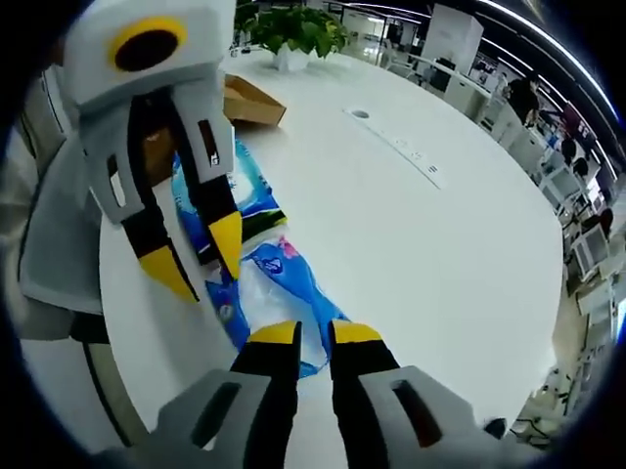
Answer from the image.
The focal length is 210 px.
(1) Q: distance between the socket strip at (419, 158) and the spot at (347, 221) in millimetres? Use a full sentence.
Solution: The actual distance between the socket strip at (419, 158) and the spot at (347, 221) is close to 225 mm.
(2) Find how much deeper the spot at (234, 85) is than the socket strip at (419, 158) in this image. (in millimetres) Use a full sentence.
Solution: The distance from the camera to the spot at (234, 85) minus the distance to the socket strip at (419, 158) comes out to 98 mm.
(3) depth of the spot at (325, 222)
(in millimetres) Use a full sentence.
Solution: In this image, the depth of the spot at (325, 222) is roughly 256 mm.
(4) Looking at this photo, what's the depth of the spot at (242, 200) in millimetres? Use a full sentence.
Solution: The spot at (242, 200) has a depth from the camera of 217 mm.
